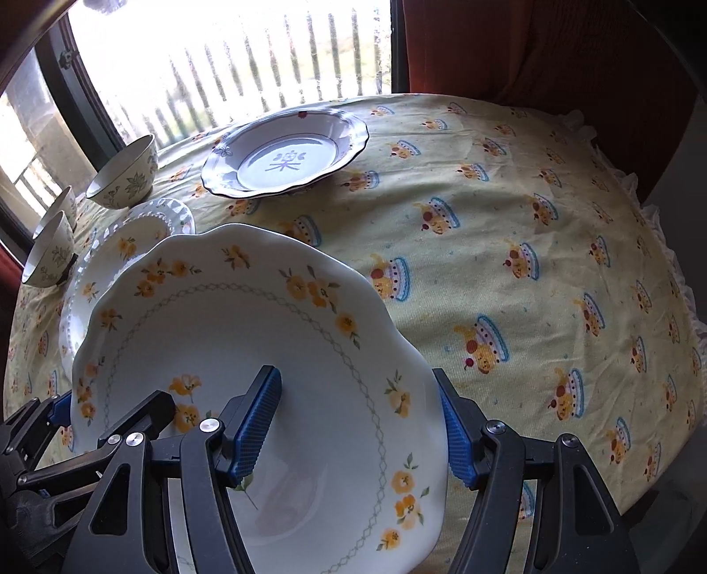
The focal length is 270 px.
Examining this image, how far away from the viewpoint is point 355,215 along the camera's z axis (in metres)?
0.22

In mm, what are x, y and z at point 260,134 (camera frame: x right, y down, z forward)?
(-113, -210, 278)

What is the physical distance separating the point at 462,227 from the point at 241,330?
188 millimetres

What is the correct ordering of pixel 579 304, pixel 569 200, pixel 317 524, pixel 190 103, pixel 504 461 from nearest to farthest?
pixel 504 461 < pixel 317 524 < pixel 579 304 < pixel 569 200 < pixel 190 103

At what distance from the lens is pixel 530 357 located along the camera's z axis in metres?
0.16

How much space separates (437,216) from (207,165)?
24.2cm

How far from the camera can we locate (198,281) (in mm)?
126

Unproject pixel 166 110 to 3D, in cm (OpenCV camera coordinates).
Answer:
(-144.7, -151.6, 135.5)

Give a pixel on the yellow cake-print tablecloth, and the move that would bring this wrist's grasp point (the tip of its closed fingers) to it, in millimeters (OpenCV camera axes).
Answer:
[530, 265], offset (149, -68, 61)

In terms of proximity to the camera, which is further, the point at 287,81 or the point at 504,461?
the point at 287,81

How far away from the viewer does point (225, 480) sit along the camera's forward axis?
0.06 meters

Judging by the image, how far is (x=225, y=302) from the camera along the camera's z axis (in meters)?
0.13

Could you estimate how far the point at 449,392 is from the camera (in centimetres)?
9.4

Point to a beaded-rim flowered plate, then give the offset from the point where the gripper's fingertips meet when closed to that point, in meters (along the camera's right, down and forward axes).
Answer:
[128,243], offset (-0.247, -0.103, 0.093)

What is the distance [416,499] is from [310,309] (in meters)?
0.09

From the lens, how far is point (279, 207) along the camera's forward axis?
0.771 ft

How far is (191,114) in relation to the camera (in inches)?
57.52

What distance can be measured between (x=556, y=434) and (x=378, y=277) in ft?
0.58

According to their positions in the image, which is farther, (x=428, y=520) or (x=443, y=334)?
(x=443, y=334)
